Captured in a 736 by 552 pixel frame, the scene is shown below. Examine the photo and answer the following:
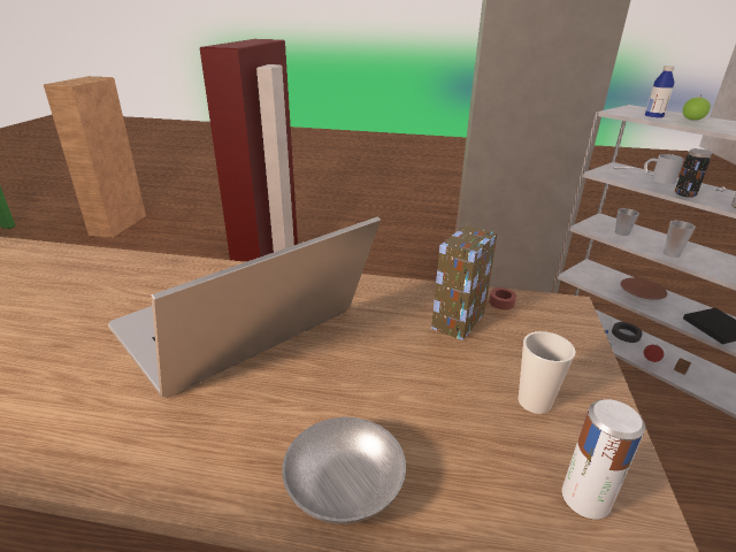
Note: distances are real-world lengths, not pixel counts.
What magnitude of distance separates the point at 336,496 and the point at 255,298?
270 millimetres

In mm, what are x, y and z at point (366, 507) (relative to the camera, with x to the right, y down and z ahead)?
(-2, 255, 524)

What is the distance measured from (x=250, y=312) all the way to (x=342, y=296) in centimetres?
19.5

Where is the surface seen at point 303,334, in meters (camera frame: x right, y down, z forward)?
(-0.110, 0.099, 0.808)

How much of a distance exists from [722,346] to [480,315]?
1188 millimetres

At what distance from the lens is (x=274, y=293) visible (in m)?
0.669

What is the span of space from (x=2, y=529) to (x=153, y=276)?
0.838 meters

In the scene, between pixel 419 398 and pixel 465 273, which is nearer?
pixel 419 398

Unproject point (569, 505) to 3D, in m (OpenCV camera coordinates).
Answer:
(0.225, 0.256, 0.528)

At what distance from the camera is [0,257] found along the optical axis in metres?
1.030

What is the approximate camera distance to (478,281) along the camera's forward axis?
0.777m

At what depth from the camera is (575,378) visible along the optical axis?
720 millimetres

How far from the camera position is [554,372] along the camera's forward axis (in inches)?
23.98

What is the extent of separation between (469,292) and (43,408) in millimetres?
631

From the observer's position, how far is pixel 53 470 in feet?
1.863

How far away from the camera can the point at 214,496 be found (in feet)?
1.776

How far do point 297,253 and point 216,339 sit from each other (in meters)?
0.163

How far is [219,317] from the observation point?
2.042 ft

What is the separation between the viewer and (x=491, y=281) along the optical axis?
217.9cm
